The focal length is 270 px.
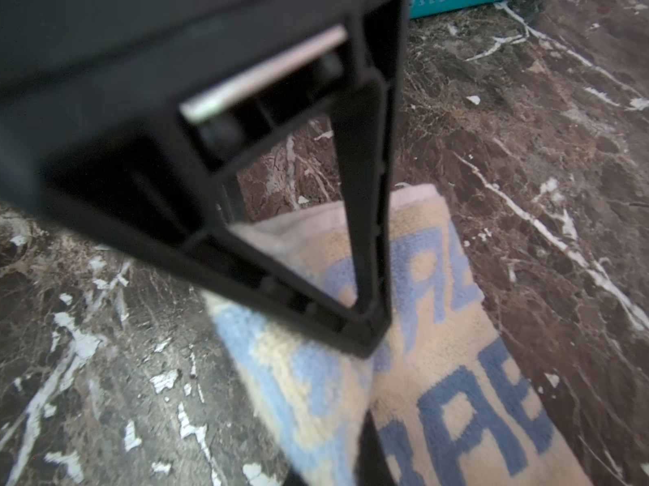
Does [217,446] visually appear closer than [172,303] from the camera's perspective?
Yes

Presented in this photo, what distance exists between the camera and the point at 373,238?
7.1 centimetres

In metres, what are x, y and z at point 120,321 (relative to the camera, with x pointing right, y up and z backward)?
(-0.108, -0.039, -0.150)

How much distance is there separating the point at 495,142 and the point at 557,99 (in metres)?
0.077

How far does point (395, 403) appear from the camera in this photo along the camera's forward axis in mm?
114

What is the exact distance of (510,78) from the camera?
223mm

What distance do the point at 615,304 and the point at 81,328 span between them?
11.75 inches

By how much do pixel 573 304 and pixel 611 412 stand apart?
5.1 cm

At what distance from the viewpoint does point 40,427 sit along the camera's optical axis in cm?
13.2

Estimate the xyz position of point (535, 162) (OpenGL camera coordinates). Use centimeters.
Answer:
(15.3, 5.5, -19.1)

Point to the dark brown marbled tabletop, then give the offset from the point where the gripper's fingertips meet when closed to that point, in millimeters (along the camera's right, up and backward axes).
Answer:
(581, 168), offset (182, 101, -95)

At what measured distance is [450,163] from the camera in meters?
0.190

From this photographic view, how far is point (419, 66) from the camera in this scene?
8.93 inches

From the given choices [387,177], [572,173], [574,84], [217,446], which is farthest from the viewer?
[574,84]

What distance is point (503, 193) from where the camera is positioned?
0.592ft

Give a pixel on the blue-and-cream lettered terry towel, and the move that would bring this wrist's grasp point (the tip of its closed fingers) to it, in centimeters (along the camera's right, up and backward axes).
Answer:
[454,357], offset (5.9, 0.0, -3.2)

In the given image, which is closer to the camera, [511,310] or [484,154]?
[511,310]

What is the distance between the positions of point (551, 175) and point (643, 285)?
0.082m

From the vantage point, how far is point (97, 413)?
0.134 metres
